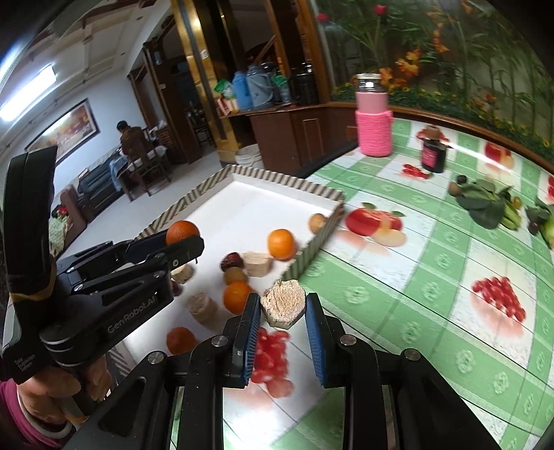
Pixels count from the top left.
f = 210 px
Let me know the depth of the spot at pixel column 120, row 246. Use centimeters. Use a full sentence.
The spot at pixel column 120, row 246 sits 14.5 centimeters from the camera.
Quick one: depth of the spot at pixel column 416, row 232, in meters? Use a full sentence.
The range from the camera to the spot at pixel column 416, row 232 is 0.237 meters.
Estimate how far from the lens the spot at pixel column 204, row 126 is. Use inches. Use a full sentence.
The spot at pixel column 204, row 126 has a depth from the camera of 138.1 inches.
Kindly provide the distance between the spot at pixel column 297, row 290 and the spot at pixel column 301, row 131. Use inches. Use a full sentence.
The estimated distance from the spot at pixel column 301, row 131 to the spot at pixel column 297, row 290 is 56.8 inches.
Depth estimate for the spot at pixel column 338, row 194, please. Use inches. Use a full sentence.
The spot at pixel column 338, row 194 sits 10.6 inches from the camera.
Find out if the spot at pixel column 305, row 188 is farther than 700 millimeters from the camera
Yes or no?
no
